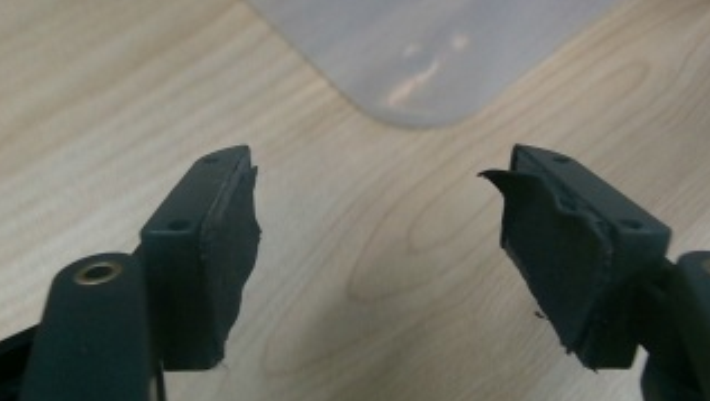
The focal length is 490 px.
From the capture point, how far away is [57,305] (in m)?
0.07

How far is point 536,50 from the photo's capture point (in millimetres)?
170

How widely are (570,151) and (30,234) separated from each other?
169 millimetres

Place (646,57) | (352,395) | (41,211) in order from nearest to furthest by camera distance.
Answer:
(352,395) → (41,211) → (646,57)

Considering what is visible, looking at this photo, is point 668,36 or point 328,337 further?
point 668,36

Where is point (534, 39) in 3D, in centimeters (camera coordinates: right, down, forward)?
(6.4, -5.7, 17.2)

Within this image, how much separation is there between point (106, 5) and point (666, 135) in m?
0.20

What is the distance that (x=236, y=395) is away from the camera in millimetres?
126

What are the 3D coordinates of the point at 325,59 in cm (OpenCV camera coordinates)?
(-1.0, -4.9, 17.0)

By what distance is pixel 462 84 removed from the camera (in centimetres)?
16.5

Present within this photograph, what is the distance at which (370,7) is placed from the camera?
7.05 inches

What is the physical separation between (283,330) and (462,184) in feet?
0.23

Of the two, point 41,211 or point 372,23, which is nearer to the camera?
point 41,211

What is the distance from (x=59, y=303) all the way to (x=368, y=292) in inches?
3.34

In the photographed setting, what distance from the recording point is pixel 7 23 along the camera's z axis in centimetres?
18.1

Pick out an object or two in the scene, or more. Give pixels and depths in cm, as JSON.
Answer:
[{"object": "box", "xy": [433, 14], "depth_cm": 17.7}]

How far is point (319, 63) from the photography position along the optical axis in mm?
169

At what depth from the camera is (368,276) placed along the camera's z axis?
0.455ft
